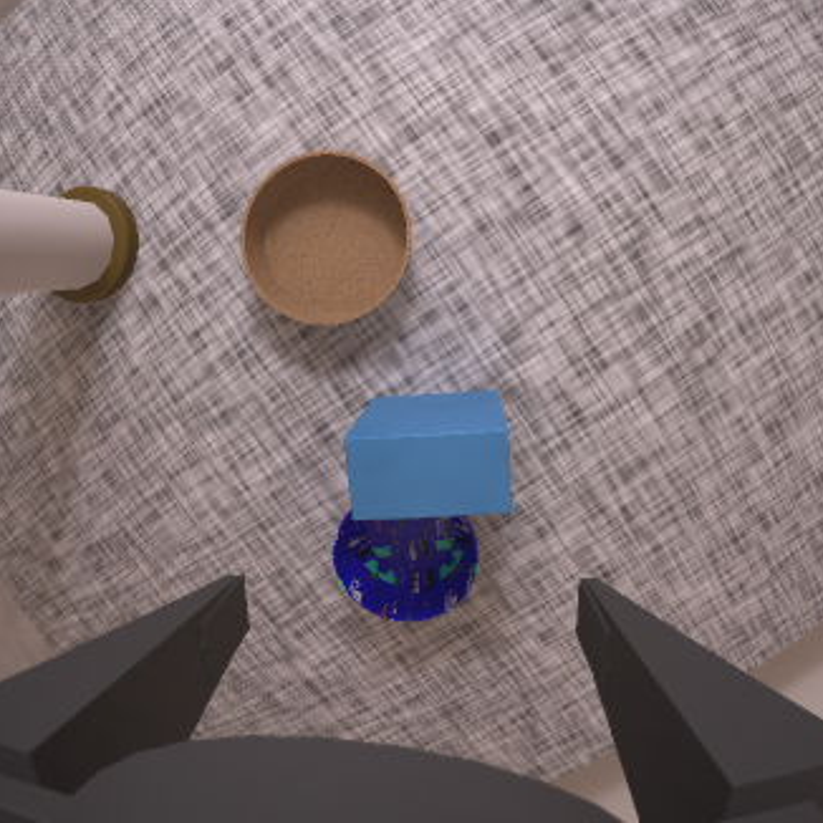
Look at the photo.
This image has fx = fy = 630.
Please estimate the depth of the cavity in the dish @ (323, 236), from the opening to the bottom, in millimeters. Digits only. 34
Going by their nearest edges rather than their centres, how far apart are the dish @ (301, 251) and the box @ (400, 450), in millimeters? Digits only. 57
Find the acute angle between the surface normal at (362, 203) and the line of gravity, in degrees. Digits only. 0
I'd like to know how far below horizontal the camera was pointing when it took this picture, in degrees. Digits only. 77
